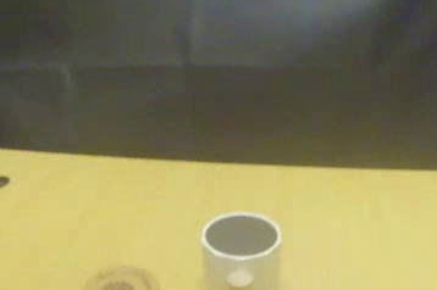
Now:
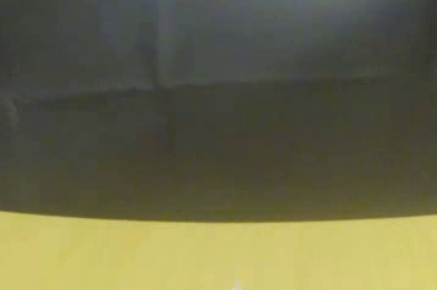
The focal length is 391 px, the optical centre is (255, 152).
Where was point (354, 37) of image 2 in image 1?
[328, 41]
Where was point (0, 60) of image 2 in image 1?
[60, 36]
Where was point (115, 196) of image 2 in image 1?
[143, 145]
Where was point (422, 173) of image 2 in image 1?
[371, 140]
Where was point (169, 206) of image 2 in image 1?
[184, 154]
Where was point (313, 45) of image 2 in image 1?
[298, 45]
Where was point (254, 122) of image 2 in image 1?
[253, 95]
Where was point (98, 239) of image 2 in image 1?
[136, 169]
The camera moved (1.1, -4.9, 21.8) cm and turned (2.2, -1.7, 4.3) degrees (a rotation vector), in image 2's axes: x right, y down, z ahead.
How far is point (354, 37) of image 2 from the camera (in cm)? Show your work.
Same point in image 1: (328, 41)
Lens distortion: too large to triangulate
Depth ≈ 45.5 cm
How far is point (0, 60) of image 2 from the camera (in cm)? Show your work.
Same point in image 1: (60, 36)
Lens distortion: too large to triangulate
Depth ≈ 54.4 cm
